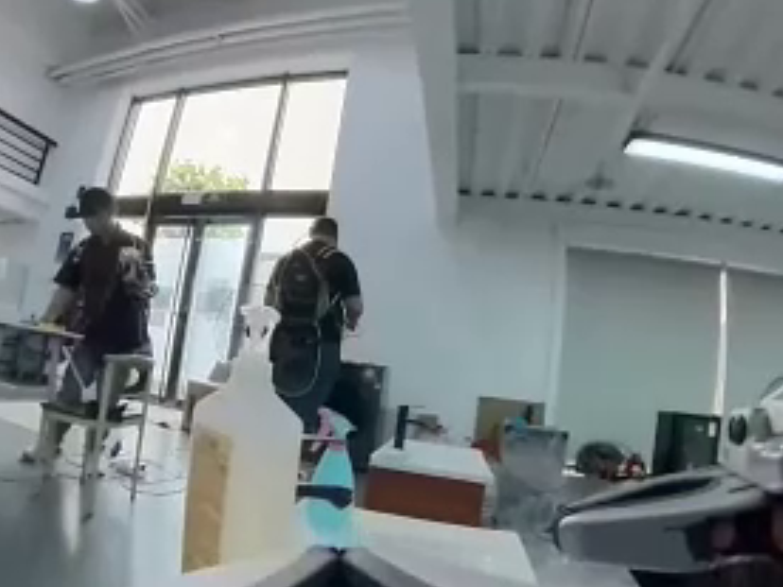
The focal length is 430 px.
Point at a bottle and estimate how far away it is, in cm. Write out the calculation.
Location: (242, 432)
Edge pixels: (191, 438), (299, 436)
Apparent size = √((299 − 191)² + (438 − 436)²) = 108 px
Physical size ≈ 9.3 cm
Depth = focal length × physical size / apparent size = 430 × 9.3 / 108 = 37.0 cm
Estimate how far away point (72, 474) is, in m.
2.071
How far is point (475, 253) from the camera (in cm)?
409.6
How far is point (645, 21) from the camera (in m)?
1.599
